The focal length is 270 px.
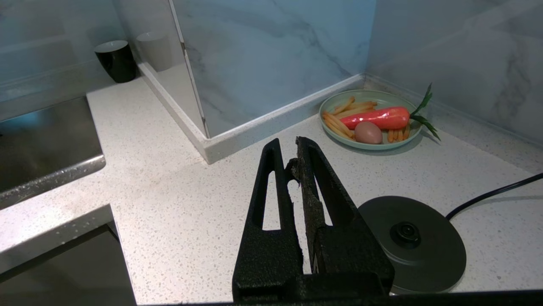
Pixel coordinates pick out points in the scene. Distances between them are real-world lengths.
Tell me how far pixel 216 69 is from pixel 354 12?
0.308 metres

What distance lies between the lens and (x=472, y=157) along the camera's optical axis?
0.478 m

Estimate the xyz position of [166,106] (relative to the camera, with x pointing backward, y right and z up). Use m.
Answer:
(-0.665, -0.256, 0.115)

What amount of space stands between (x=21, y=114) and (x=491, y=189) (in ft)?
3.492

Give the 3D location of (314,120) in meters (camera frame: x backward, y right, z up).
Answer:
(-0.592, 0.092, 0.074)

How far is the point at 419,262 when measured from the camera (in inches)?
13.05

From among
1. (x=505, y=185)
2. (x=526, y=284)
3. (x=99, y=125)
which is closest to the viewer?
(x=526, y=284)

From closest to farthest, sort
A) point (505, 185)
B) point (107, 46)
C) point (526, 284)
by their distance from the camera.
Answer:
1. point (526, 284)
2. point (505, 185)
3. point (107, 46)

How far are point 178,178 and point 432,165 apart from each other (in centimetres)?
44.7

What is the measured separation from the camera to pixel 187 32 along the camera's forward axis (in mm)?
383

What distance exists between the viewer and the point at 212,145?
49.6 centimetres

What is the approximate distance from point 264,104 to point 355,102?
0.720 ft

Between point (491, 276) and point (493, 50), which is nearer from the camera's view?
point (491, 276)

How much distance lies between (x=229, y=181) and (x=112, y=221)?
0.226 m

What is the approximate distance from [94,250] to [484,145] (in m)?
0.737

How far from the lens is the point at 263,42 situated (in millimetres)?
457

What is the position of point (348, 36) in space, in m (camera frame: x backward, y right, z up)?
(-0.563, 0.159, 0.242)

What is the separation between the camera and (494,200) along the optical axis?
40.8cm

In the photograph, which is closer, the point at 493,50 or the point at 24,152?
the point at 493,50

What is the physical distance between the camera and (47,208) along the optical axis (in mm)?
461

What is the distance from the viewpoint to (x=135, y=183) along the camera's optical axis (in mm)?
490

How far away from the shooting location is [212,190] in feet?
1.522
